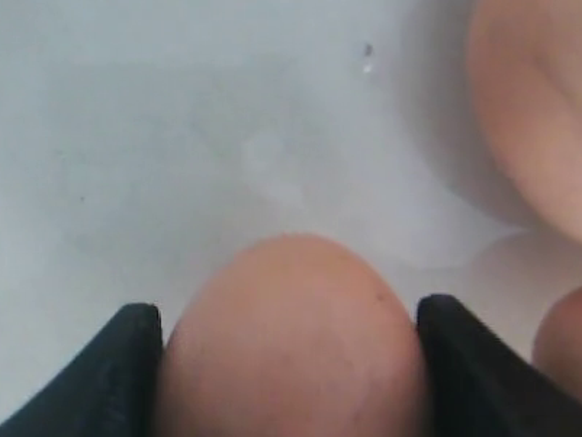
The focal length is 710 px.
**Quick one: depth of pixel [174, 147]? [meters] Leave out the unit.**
0.134

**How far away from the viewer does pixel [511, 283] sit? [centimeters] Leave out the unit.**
15.1

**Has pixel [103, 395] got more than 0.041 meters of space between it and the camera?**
yes

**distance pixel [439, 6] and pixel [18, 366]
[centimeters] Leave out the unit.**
10.5

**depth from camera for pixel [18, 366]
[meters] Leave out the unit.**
0.137

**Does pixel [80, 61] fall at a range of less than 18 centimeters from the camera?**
yes

